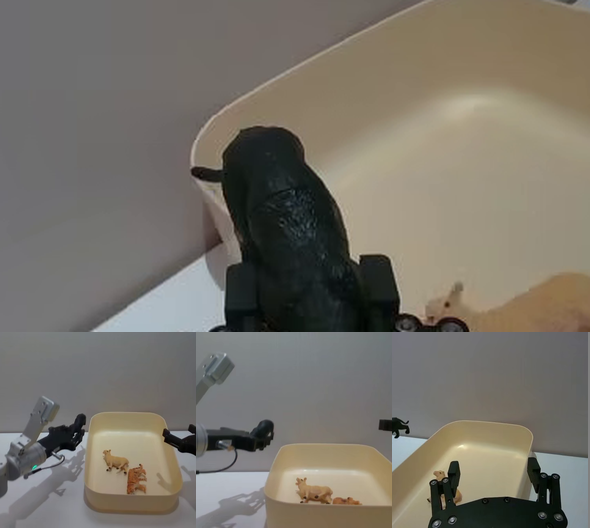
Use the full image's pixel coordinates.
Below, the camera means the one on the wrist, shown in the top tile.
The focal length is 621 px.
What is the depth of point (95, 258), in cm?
32.7
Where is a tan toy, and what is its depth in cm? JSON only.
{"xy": [554, 321], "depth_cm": 26.5}
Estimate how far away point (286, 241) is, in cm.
16.6
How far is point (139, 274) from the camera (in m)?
0.350
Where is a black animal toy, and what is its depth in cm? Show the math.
Location: (291, 235)
Edges: (256, 284), (351, 255)
Size in pixels = sqrt((351 - 256)^2 + (284 - 255)^2) = 99 px
Physical size ≈ 2.6 cm
Depth = focal length * physical size / size in pixels = 621 * 2.6 / 99 = 16.3 cm
